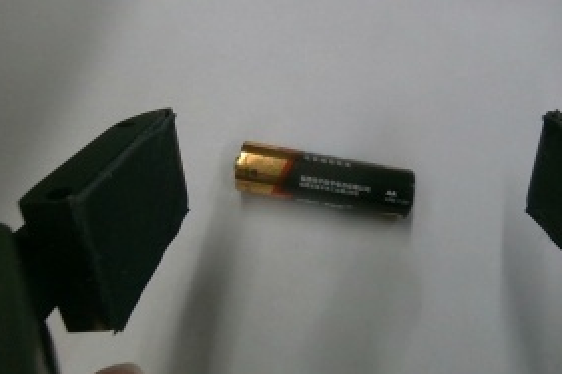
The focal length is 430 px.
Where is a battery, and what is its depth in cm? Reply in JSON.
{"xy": [323, 182], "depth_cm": 11.5}
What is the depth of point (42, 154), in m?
0.120
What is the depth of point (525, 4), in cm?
16.6
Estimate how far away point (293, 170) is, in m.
0.116
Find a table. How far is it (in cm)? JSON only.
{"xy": [329, 24], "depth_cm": 15.0}
